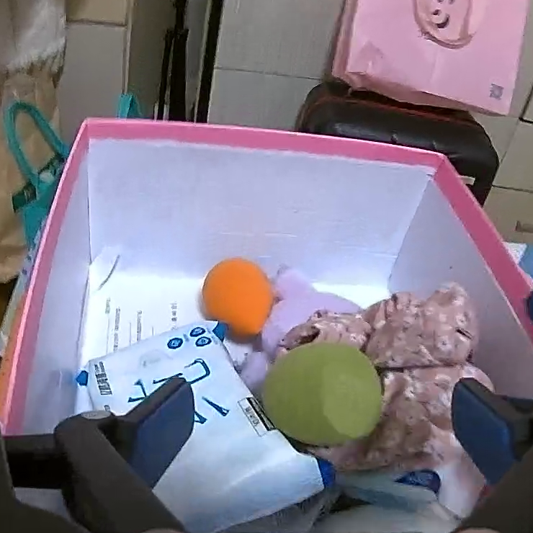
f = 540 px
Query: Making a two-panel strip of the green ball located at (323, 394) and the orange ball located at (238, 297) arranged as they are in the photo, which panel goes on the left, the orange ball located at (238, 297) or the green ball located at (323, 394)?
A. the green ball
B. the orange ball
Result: B.
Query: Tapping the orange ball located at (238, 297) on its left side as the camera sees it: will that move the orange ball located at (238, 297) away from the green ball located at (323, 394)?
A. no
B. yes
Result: A.
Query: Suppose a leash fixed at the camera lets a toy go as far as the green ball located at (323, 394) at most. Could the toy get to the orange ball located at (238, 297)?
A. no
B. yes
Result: A.
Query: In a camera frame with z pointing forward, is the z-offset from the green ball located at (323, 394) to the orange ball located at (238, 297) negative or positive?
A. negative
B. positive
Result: B.
